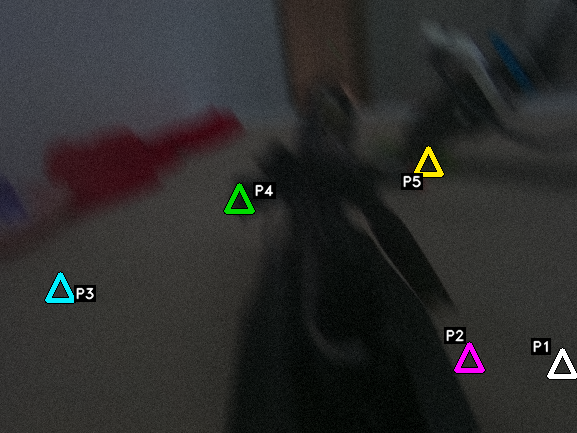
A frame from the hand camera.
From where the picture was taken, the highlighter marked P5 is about 0.396 m away.
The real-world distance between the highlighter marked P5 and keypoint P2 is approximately 0.270 m.
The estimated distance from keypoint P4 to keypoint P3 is 0.296 m.
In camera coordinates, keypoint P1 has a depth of 0.158 m.
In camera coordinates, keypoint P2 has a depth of 0.169 m.
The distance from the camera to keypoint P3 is 0.301 m.
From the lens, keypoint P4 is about 0.080 m away.
